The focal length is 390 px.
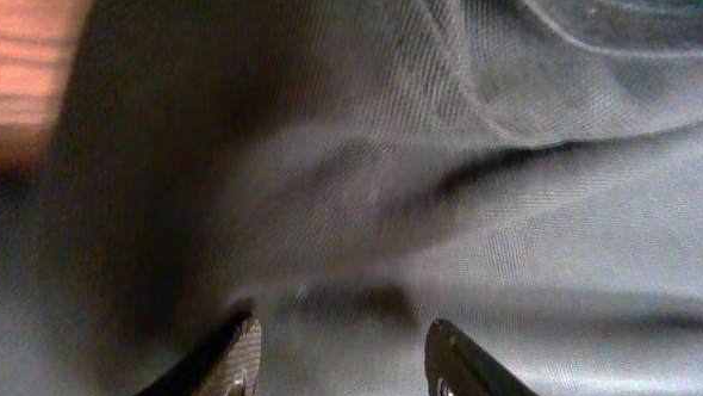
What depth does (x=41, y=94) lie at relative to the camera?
0.08 metres

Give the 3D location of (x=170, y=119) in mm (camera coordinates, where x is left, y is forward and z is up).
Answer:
(41, 88, 18)

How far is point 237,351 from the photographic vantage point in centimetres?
7.8

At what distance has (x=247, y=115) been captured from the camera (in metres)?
0.09

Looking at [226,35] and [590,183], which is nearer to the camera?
[226,35]

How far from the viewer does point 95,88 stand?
0.264ft

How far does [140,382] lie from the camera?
10.2cm

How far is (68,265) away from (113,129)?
3.6 centimetres

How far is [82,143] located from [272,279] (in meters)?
0.06

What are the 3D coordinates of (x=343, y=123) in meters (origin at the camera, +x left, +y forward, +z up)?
(0.002, 0.097, 0.019)

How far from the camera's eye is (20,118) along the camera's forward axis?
7.8 cm

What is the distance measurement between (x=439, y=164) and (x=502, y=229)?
0.03 meters

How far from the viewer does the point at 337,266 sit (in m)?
0.11

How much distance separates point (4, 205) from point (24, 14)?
1.65 inches

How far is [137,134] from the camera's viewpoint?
3.43 inches

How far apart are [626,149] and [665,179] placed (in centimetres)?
1.9

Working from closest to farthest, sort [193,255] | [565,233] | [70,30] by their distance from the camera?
[70,30], [193,255], [565,233]

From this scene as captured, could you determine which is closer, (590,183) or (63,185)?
(63,185)

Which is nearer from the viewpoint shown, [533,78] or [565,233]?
[533,78]

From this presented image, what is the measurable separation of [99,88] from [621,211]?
14.9 centimetres

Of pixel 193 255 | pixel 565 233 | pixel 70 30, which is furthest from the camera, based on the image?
pixel 565 233

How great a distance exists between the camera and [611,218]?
12.5 cm

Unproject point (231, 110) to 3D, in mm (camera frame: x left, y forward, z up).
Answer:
(28, 90, 21)
